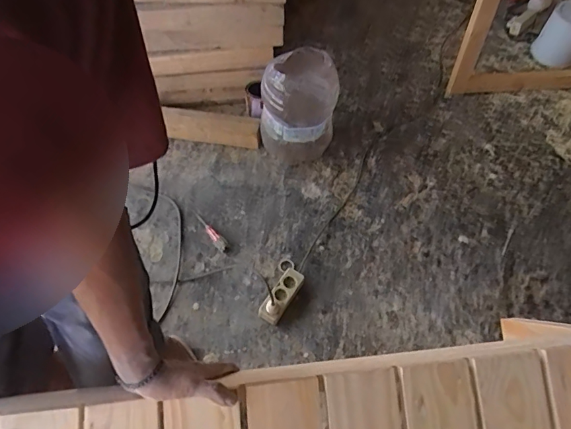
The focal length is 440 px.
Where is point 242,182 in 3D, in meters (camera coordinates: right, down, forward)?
(-0.141, -0.105, 1.458)

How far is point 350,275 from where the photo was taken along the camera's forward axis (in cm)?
129.2

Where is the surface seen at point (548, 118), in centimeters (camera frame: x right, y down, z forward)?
(99.8, -36.4, 166.2)

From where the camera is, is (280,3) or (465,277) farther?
(280,3)

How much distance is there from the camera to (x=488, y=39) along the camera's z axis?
1.942m

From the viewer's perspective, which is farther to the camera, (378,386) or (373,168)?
(373,168)

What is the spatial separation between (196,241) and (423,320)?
0.700m

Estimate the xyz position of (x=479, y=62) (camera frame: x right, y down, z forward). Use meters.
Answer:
(0.792, -0.621, 1.785)

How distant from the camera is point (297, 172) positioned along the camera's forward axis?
1500mm

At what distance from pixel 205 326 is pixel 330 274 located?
0.382m

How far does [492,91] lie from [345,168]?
0.758 m

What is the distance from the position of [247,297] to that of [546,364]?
79.6 centimetres

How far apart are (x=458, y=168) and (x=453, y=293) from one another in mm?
477

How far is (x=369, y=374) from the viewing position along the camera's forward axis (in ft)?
1.896

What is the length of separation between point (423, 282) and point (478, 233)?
0.841 feet

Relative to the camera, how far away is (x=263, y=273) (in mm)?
1283

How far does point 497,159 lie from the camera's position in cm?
153.9

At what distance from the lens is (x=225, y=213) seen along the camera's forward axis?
139.9cm

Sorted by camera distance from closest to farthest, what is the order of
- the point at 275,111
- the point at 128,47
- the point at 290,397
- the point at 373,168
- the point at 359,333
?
the point at 128,47, the point at 290,397, the point at 359,333, the point at 275,111, the point at 373,168

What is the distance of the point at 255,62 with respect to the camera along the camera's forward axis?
5.252ft

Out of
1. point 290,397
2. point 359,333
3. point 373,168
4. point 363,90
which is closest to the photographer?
point 290,397

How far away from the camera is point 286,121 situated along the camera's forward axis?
4.401 feet

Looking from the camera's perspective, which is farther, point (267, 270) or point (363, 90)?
point (363, 90)
